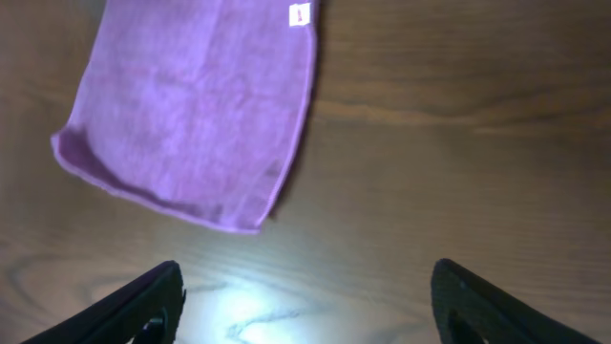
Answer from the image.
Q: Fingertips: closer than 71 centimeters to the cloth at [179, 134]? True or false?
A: True.
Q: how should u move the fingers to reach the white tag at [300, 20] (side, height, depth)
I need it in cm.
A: 0.5 centimeters left, then 8.0 centimeters up, then 30.4 centimeters forward.
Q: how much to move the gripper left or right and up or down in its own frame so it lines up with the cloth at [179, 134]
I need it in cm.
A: 14.4 centimeters left, then 3.8 centimeters down.
